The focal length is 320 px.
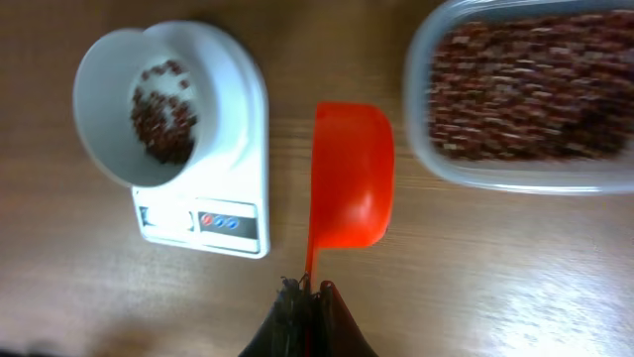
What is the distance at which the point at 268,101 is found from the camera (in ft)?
1.008

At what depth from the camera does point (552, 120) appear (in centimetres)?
21.0

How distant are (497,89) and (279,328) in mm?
212

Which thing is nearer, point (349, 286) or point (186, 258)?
point (349, 286)

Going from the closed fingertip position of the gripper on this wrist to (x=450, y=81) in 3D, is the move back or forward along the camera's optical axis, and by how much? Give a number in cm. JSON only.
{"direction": "forward", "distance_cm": 11.5}

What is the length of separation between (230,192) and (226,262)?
0.307 ft

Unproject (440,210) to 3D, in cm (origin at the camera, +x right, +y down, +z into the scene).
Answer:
(11.2, 2.9, 28.4)

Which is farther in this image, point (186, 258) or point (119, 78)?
point (186, 258)

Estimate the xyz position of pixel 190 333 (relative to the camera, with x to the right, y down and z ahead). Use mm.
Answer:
(-152, 192, 394)

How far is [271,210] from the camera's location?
33.0 cm

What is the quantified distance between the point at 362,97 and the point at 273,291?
0.726 ft

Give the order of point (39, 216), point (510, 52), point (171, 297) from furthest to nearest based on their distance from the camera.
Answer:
point (39, 216), point (171, 297), point (510, 52)

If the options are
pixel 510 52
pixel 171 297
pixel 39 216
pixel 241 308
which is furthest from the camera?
pixel 39 216

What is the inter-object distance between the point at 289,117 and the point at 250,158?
0.054 meters

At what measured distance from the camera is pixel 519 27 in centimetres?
20.3

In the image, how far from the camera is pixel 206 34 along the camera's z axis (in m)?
0.271

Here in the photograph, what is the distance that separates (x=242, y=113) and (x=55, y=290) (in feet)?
1.326

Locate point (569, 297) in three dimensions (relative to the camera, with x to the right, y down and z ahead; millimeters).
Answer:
(216, 102, 270)

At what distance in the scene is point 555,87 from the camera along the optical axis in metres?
0.206

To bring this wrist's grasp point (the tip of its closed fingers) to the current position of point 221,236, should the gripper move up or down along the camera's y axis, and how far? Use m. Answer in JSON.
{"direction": "down", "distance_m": 0.026}

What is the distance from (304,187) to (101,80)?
198 mm

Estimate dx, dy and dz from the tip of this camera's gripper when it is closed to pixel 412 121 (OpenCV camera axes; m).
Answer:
(0.064, -0.071, 0.113)

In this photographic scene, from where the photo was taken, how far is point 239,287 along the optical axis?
360 millimetres

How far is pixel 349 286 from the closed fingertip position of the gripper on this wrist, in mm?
243

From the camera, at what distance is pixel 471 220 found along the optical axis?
0.279 metres

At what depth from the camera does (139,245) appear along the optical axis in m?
0.388

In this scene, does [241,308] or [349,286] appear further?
[241,308]
